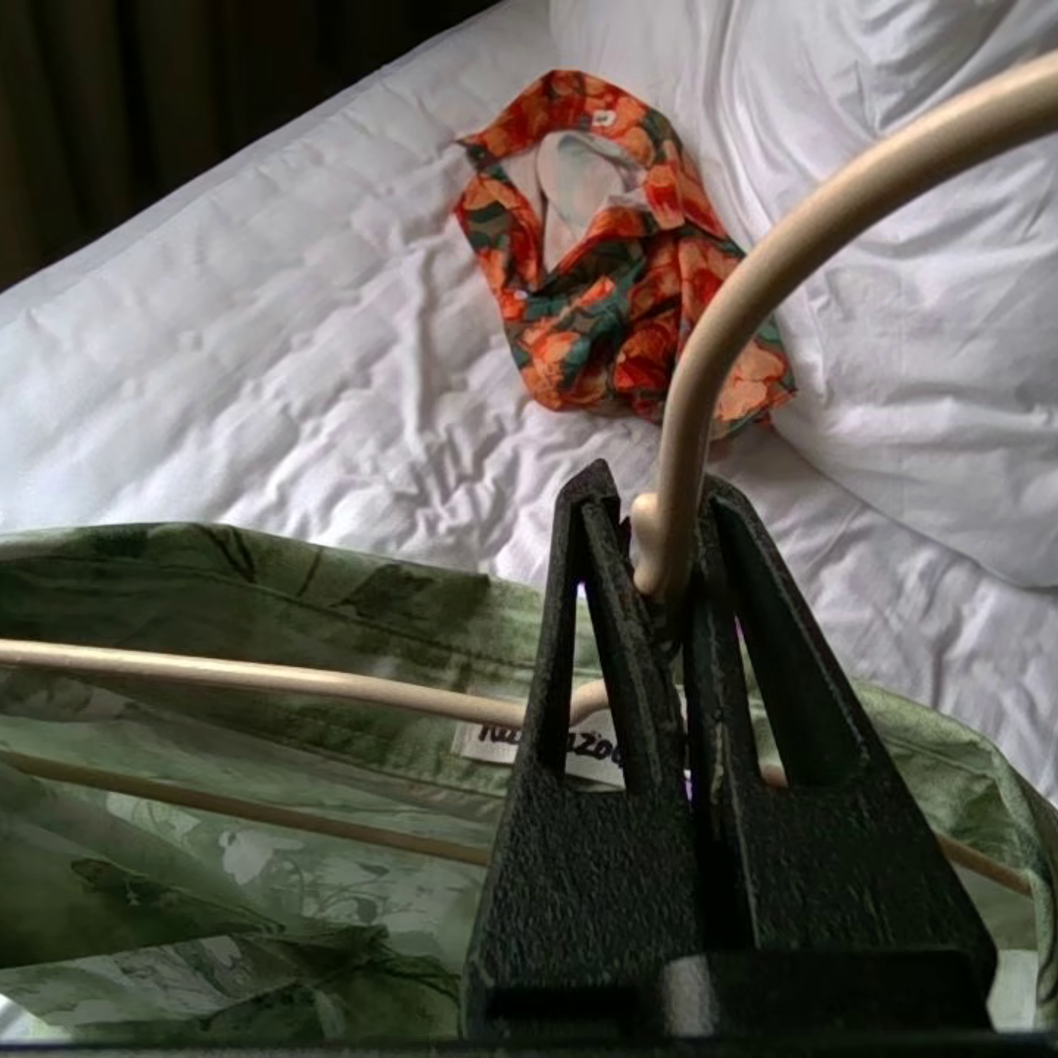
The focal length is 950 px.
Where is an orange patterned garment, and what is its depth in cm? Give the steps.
Location: (584, 196)
Edges: (499, 305), (703, 191)
Span in pixels = sqrt((703 - 499)^2 + (305 - 191)^2) = 234 px
Actual span ≈ 22.0 cm
Depth = focal length * actual span / span in pixels = 950 * 22.0 / 234 = 89.3 cm
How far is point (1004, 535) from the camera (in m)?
0.84
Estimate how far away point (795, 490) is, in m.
0.88
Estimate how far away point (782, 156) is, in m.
0.85
